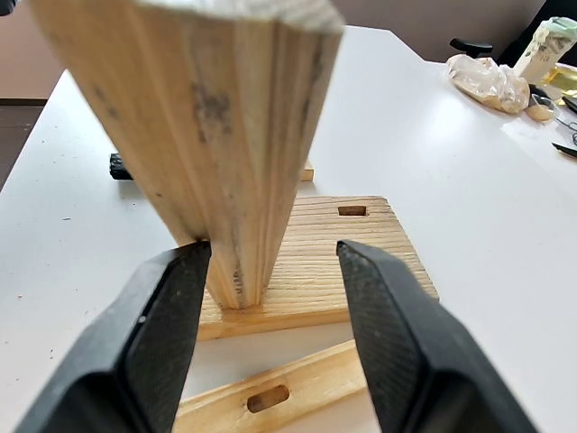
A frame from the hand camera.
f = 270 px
From the viewpoint of this photo, the surface at 288,156 is 68 mm away.
From the viewpoint of this photo, the surface at 205,129 is 60 mm away.
The scene depth at the surface at 241,183 is 71 mm.
The direct distance between the surface at 220,155 and the surface at 205,129 works out to 7 mm.
From where the picture was taken, the surface at 130,155 is about 71 mm away.
